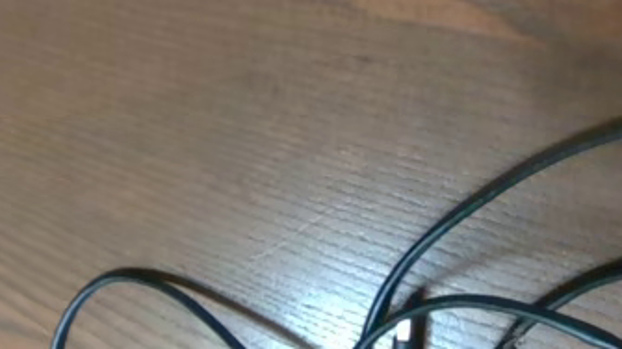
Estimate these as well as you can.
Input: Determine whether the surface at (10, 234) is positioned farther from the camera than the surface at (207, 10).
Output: yes
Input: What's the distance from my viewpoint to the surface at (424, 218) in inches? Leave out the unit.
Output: 8.7
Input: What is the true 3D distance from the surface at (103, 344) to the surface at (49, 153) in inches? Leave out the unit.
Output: 3.7
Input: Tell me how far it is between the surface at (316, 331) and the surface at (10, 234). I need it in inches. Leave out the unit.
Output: 6.6
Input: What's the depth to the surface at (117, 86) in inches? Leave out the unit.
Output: 10.6
